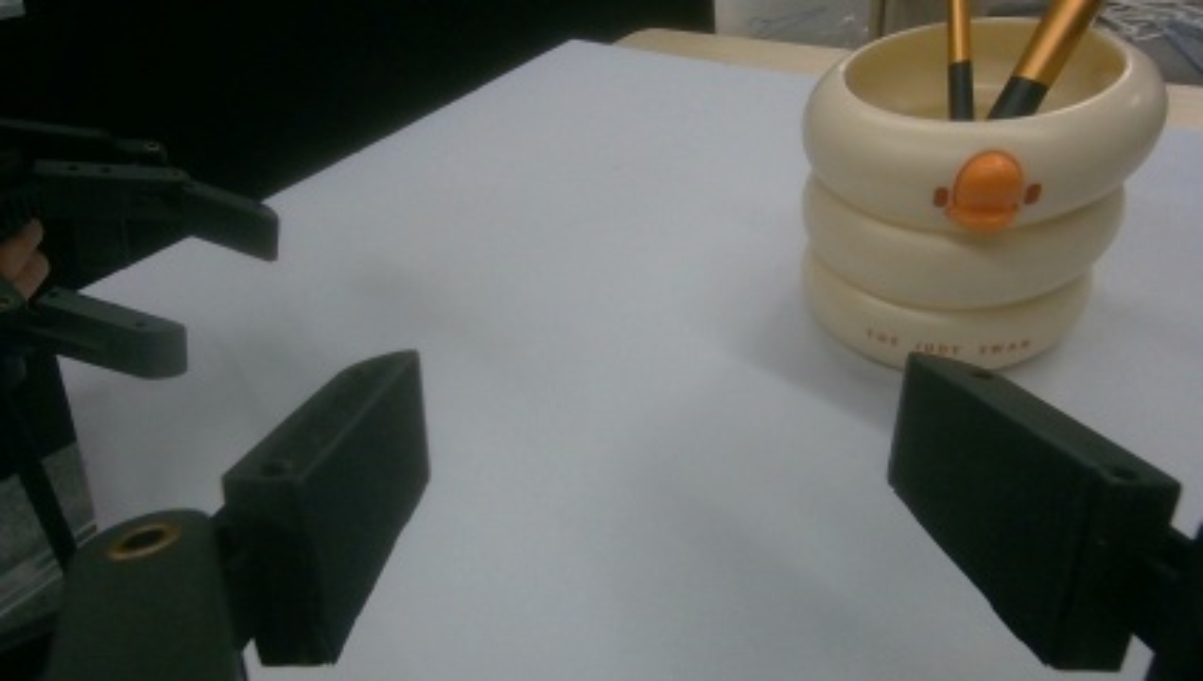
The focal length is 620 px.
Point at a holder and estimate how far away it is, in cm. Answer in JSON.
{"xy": [963, 214], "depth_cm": 17.6}
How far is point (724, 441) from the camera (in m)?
0.235
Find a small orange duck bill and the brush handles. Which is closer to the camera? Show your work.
Small orange duck bill: at (985, 185), depth ~ 17.0 cm
Brush handles: at (1034, 69), depth ~ 19.9 cm
Depths: 17.0 < 19.9
Closer to the camera: small orange duck bill
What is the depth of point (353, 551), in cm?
7.3
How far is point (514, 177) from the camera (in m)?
0.426
